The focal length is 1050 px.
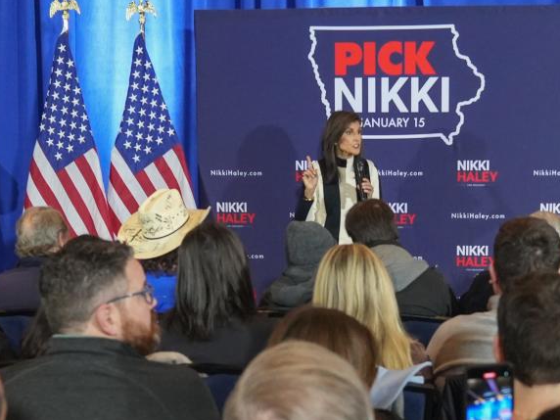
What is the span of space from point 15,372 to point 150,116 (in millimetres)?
4755

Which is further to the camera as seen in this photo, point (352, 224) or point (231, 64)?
point (231, 64)

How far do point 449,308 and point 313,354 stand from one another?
3.04m

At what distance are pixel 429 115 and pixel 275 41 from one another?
1079mm

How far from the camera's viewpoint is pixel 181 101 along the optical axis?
24.6 ft

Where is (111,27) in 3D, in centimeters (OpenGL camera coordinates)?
(-122, 132, -759)

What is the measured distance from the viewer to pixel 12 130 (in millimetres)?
7630

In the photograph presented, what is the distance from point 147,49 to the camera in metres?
7.48

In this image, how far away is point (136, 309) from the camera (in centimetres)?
254

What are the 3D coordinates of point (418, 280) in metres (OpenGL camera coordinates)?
(0.57, -0.29, -4.31)

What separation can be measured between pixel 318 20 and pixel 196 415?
4607 mm

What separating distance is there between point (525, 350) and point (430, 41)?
4.53m

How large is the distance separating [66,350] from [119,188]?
4664mm

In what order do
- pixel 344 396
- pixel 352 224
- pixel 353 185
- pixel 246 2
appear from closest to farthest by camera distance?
1. pixel 344 396
2. pixel 352 224
3. pixel 353 185
4. pixel 246 2

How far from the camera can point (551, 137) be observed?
254 inches

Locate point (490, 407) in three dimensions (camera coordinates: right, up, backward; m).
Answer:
(0.43, -0.40, -2.14)

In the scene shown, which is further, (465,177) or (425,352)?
(465,177)

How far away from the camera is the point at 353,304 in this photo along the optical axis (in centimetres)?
320

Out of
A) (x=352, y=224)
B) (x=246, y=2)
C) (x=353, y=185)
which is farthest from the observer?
(x=246, y=2)

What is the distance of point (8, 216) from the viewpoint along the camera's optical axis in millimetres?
7663

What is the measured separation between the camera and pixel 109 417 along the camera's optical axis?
219 centimetres

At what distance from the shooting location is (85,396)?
221 centimetres
